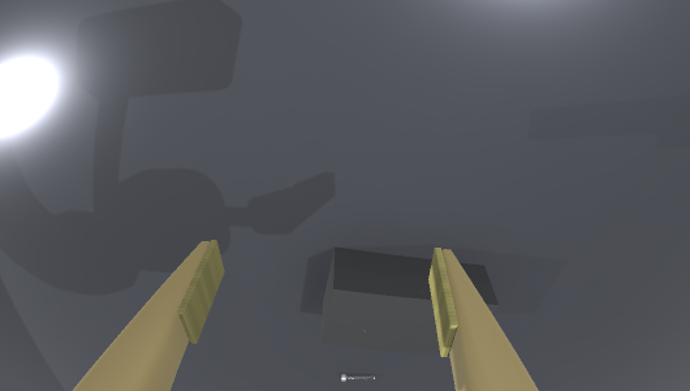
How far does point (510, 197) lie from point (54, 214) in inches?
10.76

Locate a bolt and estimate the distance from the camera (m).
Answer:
(345,377), 0.280 m

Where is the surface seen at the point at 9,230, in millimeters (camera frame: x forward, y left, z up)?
(213, 243, -26)

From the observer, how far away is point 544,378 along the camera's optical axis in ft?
0.989

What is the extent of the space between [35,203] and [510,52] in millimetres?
284

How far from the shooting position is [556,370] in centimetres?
29.5

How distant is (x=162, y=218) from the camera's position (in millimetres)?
204

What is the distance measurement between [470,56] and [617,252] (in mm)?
173

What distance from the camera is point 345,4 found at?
146 mm

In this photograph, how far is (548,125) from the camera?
0.566 ft

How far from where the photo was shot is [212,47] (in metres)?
0.155

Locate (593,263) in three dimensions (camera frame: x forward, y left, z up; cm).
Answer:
(22.3, -16.4, -4.6)

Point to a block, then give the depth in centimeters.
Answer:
[386,301], 19.1 centimeters

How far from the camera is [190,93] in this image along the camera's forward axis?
166 millimetres

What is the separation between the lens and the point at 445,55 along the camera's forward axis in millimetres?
156
